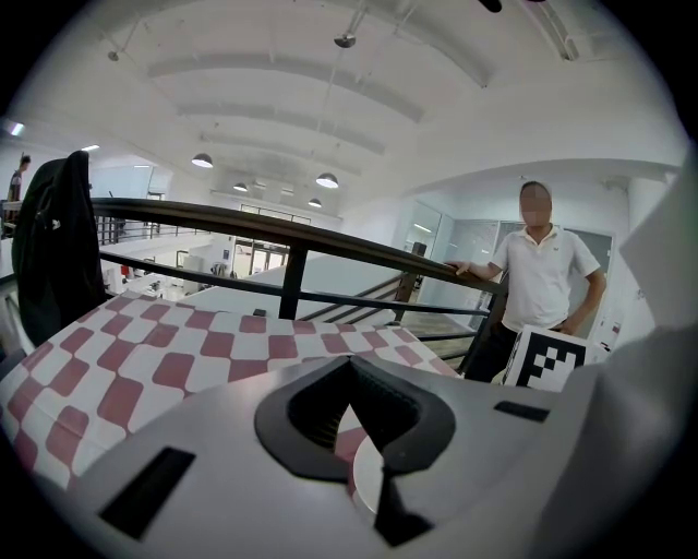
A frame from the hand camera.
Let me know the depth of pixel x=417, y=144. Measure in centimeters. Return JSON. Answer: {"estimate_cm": 237.2}
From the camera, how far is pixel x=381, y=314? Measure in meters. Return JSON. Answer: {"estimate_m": 2.381}
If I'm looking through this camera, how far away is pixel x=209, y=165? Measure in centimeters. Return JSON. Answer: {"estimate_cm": 266.1}
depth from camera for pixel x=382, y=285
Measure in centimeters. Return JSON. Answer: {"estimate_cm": 223.6}
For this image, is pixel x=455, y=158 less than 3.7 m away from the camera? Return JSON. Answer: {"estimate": true}
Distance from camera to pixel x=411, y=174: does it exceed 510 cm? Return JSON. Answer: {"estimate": false}
